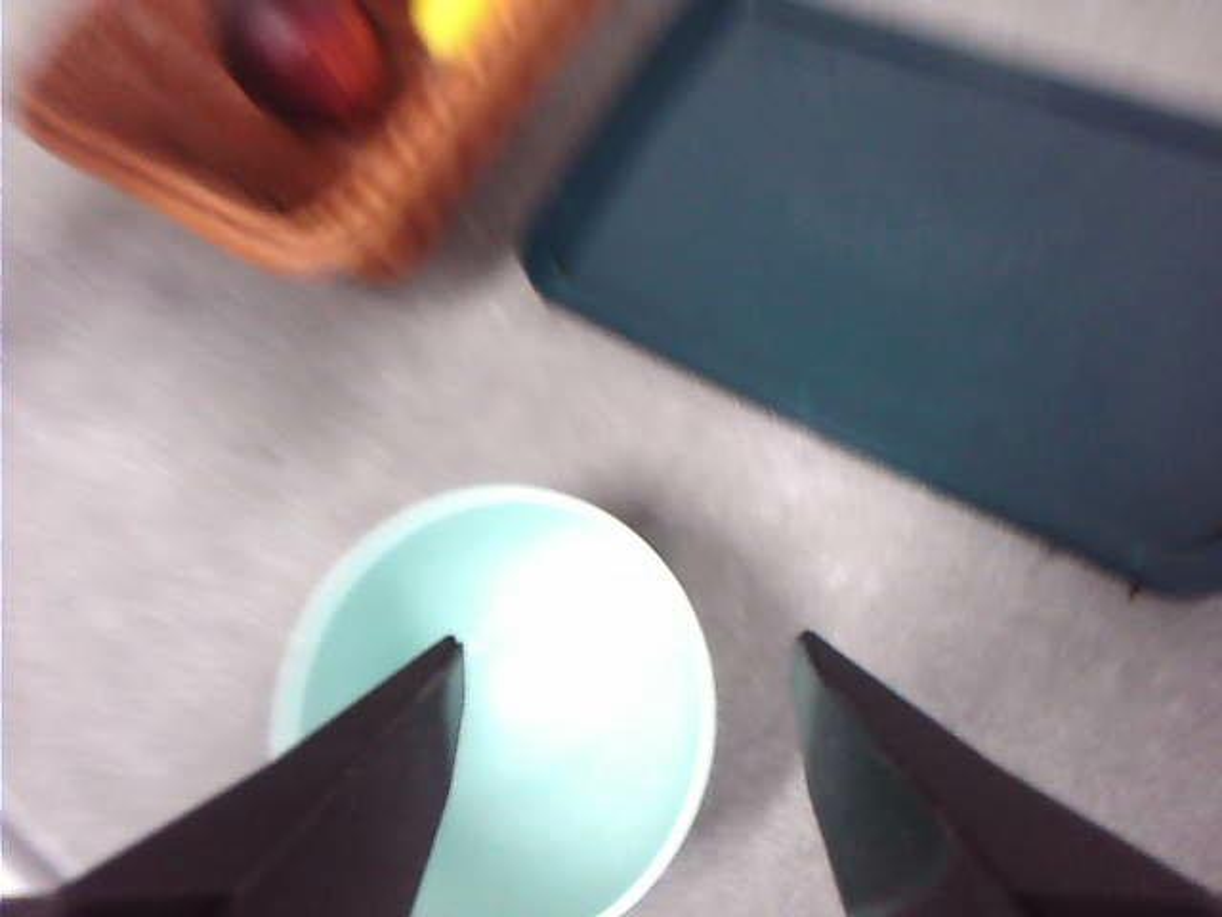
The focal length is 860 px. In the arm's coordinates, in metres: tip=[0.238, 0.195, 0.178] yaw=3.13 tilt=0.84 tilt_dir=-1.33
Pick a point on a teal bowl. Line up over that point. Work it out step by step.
Teal bowl: pixel (583, 763)
Spot straight below the gripper: (761, 766)
Error right in the picture ≈ -0.054 m
Error up in the picture ≈ 0.000 m
Picture right, in the arm's axes = (cos(yaw), sin(yaw)) = (cos(3.13), sin(3.13)) = (-1.000, 0.012)
Picture up, in the arm's axes = (-sin(yaw), cos(yaw)) = (-0.012, -1.000)
Move = error right × picture right + error up × picture up = -0.054 × (-1.000, 0.012) + 0.000 × (-0.012, -1.000) = (0.054, -0.001) m
Target = tip + move = (0.238, 0.195) + (0.054, -0.001) = (0.292, 0.194) m
Length of the move = √(0.054² + (-0.001)²) = 0.054 m
Lined up before moving (within 0.02 m)? 0.054 ≥ 0.02, so no
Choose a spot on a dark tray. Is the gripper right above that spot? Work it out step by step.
Dark tray: pixel (940, 253)
Spot straight below the gripper: (761, 766)
Error right in the picture ≈ 0.072 m
Error up in the picture ≈ 0.167 m
Picture right, in the arm's axes = (cos(yaw), sin(yaw)) = (cos(3.13), sin(3.13)) = (-1.000, 0.012)
Picture up, in the arm's axes = (-sin(yaw), cos(yaw)) = (-0.012, -1.000)
Move = error right × picture right + error up × picture up = 0.072 × (-1.000, 0.012) + 0.167 × (-0.012, -1.000) = (-0.074, -0.166) m
Target = tip + move = (0.238, 0.195) + (-0.074, -0.166) = (0.164, 0.029) m
Length of the move = √((-0.074)² + (-0.166)²) = 0.182 m
Lined up (within 0.02 m)? 0.182 ≥ 0.02, so no
